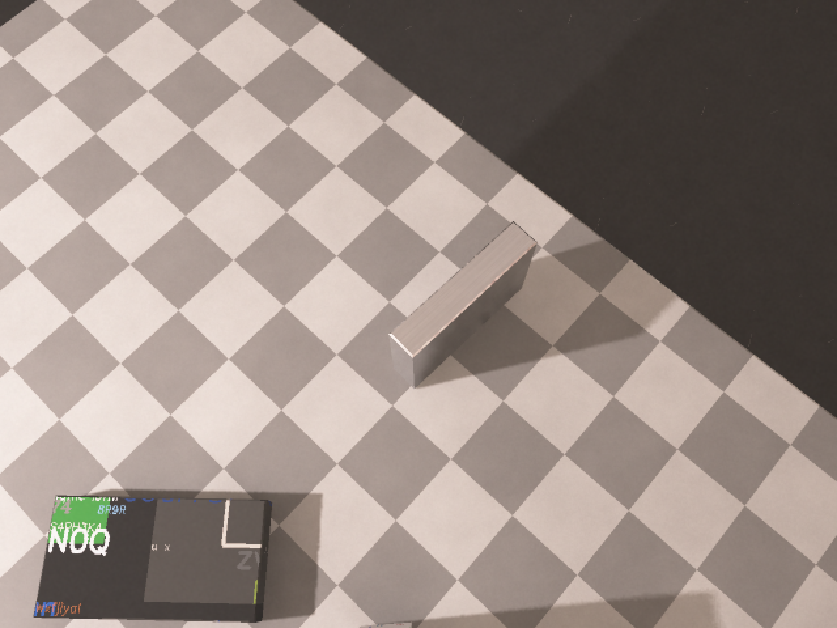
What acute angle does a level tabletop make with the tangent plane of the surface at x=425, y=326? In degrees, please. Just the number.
0
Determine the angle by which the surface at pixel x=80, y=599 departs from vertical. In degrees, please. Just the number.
90
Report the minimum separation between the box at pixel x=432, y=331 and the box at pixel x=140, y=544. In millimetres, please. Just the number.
95
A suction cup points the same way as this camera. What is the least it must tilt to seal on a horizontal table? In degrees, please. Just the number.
20
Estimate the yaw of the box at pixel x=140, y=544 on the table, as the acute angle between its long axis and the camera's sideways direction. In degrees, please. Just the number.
1
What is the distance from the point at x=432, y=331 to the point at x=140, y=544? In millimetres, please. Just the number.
177
